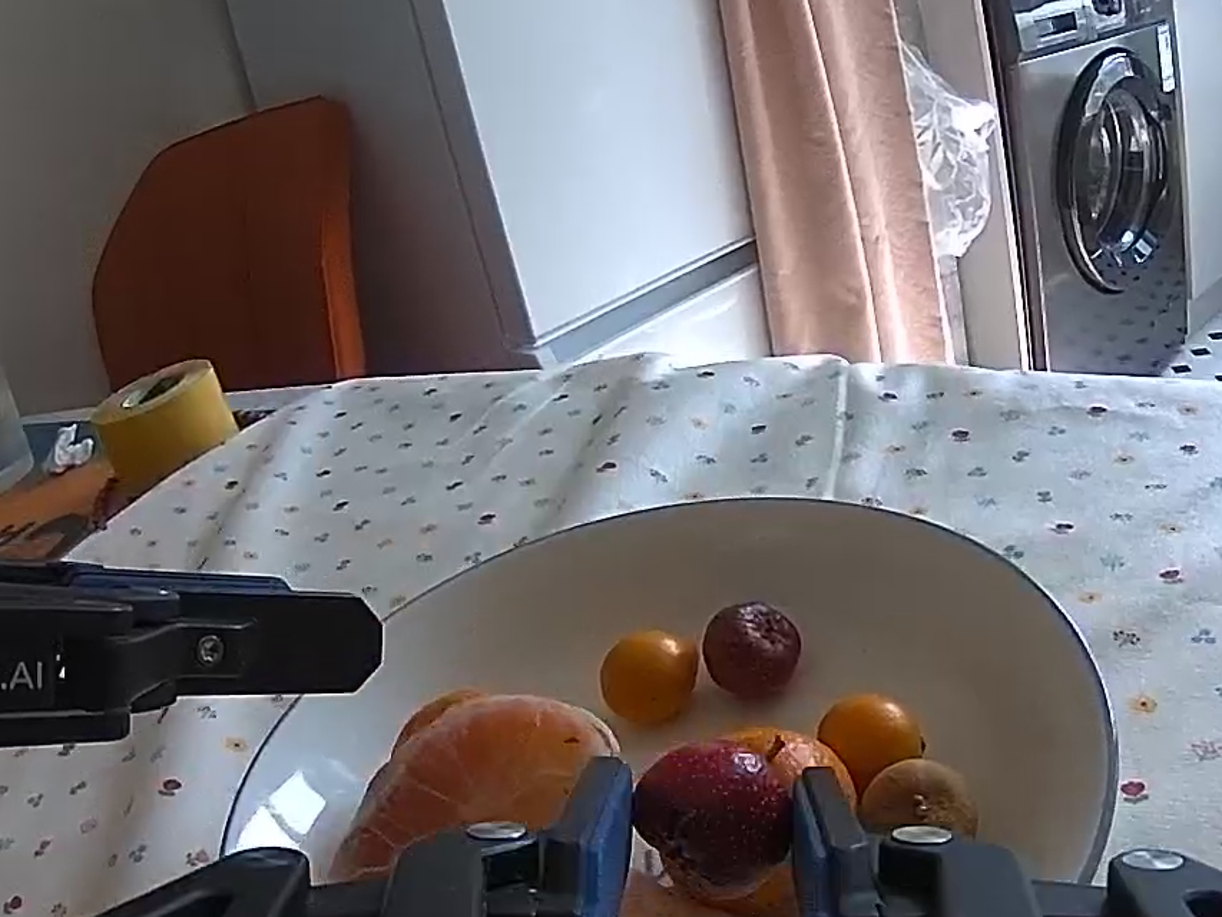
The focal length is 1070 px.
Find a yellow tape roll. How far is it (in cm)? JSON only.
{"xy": [166, 420], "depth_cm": 52.4}
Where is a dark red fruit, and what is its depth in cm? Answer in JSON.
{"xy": [706, 801], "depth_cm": 12.6}
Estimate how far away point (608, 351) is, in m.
1.108
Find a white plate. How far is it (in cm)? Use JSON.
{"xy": [906, 608], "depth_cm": 27.7}
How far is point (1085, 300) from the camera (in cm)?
171.2
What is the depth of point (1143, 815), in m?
0.230
